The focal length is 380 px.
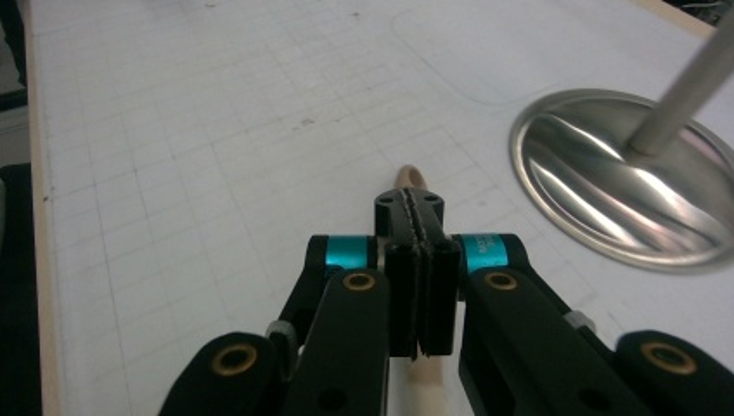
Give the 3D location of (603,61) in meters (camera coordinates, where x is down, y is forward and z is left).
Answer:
(-0.119, 0.304, -0.193)

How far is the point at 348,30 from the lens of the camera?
32.7cm

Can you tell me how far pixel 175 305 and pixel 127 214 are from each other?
0.070 m

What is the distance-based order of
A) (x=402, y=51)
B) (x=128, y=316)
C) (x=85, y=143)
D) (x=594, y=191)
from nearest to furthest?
1. (x=128, y=316)
2. (x=594, y=191)
3. (x=85, y=143)
4. (x=402, y=51)

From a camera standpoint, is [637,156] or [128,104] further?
[128,104]

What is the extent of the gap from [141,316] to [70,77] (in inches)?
8.71

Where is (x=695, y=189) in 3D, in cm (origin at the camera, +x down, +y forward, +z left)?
(-1.0, 21.4, -18.8)

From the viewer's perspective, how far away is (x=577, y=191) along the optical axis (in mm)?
219

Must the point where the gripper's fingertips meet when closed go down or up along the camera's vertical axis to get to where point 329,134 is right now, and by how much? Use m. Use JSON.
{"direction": "up", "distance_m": 0.055}

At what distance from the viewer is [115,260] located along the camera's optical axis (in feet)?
0.651

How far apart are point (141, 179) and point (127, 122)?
5.7 cm

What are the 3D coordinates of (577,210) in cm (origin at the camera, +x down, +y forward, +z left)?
(0.2, 21.2, -11.9)

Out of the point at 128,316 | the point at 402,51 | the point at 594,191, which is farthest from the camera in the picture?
the point at 402,51

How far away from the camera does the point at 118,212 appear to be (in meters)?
0.216

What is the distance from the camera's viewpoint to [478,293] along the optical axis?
64mm

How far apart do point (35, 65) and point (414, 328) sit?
1.235 feet

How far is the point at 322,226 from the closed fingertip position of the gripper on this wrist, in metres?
0.104

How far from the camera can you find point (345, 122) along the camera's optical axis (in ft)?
0.852

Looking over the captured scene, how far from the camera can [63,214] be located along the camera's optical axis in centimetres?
21.5

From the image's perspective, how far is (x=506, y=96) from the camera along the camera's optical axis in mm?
277

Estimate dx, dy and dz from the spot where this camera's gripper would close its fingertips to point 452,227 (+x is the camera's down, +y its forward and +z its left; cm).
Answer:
(0.5, 9.8, -3.9)

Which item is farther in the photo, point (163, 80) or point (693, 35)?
point (693, 35)

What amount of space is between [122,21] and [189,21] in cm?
6.0

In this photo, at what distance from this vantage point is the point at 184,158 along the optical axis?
0.787 feet

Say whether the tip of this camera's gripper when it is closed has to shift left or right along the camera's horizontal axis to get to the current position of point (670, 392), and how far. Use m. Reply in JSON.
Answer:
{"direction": "right", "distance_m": 0.029}

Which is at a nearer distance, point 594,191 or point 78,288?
point 78,288

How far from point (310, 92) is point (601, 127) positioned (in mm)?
201
